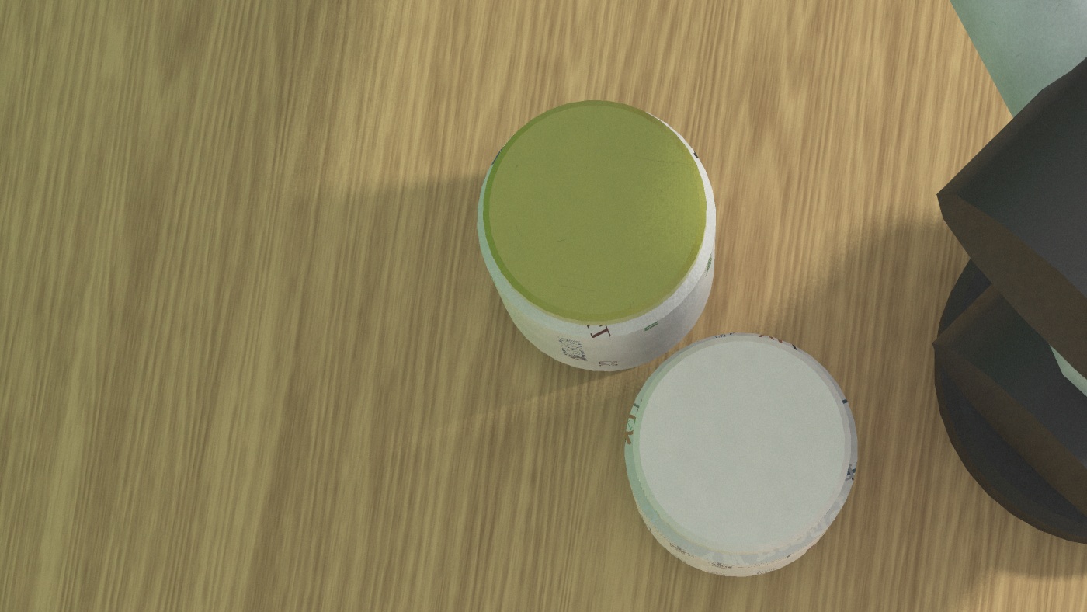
What's the depth to the jar at 740,453 in centimeters? Return JSON.
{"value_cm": 100.2}
I need to know which is nearer the camera, the spot at pixel 1064,444 or the spot at pixel 1017,295. Return JSON.
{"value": "spot at pixel 1017,295"}
Estimate depth: the spot at pixel 730,185. (Unit: centimeters) Return JSON.
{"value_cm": 112.4}
